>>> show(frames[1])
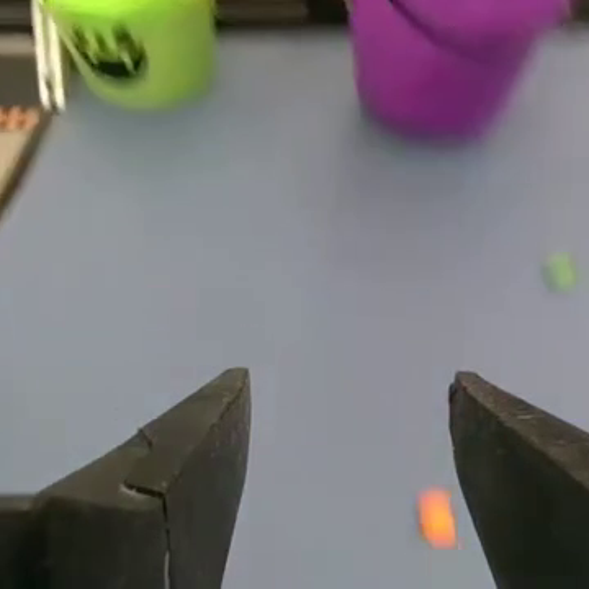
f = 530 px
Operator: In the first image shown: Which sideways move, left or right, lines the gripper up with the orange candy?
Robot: right
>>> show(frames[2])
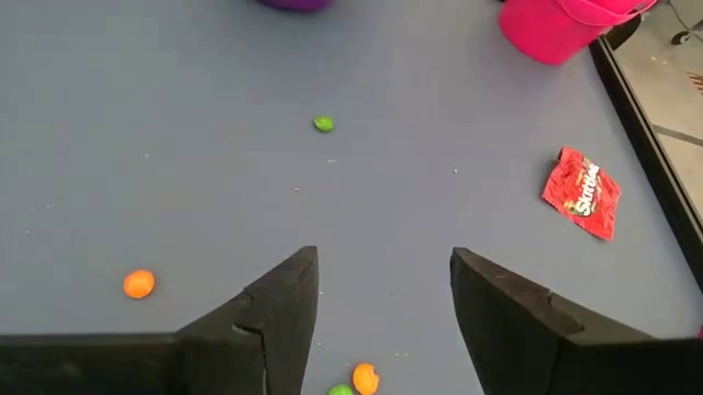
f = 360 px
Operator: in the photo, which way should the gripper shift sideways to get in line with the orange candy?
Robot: left
